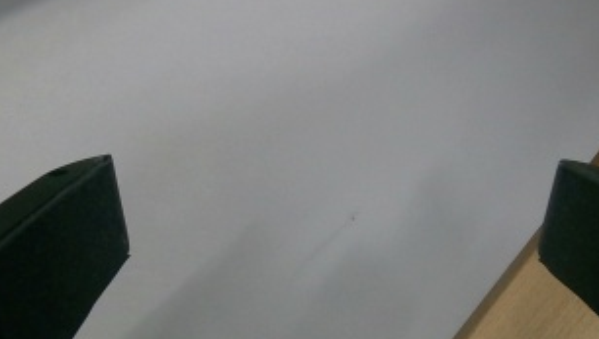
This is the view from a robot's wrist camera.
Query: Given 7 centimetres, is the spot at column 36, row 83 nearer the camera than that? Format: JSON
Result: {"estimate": false}
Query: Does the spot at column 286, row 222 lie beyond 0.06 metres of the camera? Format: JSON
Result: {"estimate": true}
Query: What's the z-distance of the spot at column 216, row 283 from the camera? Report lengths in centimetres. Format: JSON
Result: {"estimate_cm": 12.4}
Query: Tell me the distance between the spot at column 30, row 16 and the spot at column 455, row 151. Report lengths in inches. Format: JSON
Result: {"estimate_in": 7.2}
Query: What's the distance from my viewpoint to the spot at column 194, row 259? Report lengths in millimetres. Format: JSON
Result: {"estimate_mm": 128}
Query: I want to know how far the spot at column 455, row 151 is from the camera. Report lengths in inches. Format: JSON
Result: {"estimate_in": 6.0}
